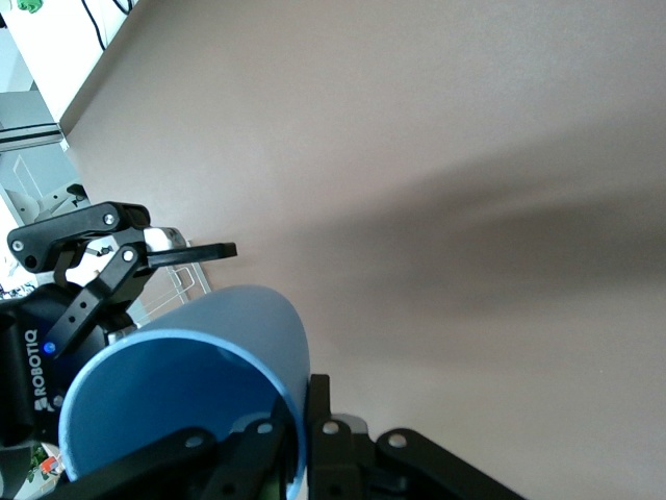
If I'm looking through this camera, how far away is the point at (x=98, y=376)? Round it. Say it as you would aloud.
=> Fourteen centimetres.
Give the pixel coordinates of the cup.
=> (x=187, y=365)
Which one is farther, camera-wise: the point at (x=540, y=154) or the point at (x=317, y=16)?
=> The point at (x=317, y=16).
